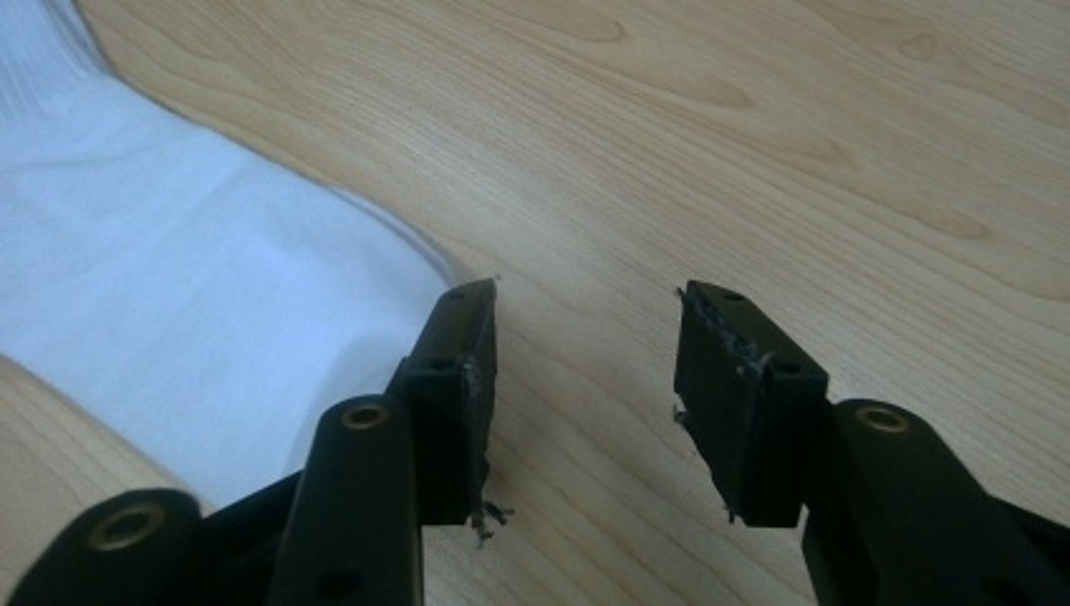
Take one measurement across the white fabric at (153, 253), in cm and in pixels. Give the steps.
Physical span ≈ 8.6 cm
Edge pixels: (62, 391), (227, 143)
Apparent span = √((227 − 62)² + (391 − 143)²) = 298 px
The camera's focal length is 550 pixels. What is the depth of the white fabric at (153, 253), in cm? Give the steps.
Depth = focal length × physical span ÷ apparent span = 550 × 8.6 ÷ 298 = 15.9 cm
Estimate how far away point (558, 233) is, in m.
0.170
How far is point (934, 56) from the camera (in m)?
0.195
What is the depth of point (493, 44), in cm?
19.3
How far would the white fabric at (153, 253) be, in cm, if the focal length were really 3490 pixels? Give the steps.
Depth = focal length × physical span ÷ apparent span = 3490 × 8.6 ÷ 298 = 100.7 cm
